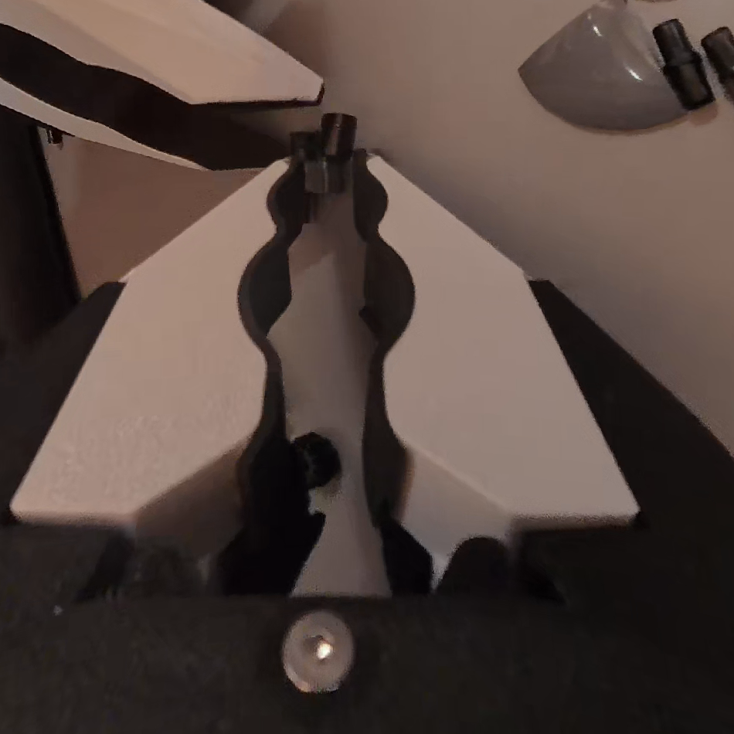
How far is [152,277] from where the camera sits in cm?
9.2

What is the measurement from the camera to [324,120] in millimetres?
141

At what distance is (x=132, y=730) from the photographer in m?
0.052

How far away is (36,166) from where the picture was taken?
24.4cm

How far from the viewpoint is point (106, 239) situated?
225 millimetres

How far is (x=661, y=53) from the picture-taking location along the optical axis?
0.344 ft

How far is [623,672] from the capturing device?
0.187ft

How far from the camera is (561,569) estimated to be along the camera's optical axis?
67 mm

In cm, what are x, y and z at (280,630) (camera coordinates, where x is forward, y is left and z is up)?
(5.7, 0.7, -2.0)

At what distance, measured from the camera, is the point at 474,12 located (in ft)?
0.415
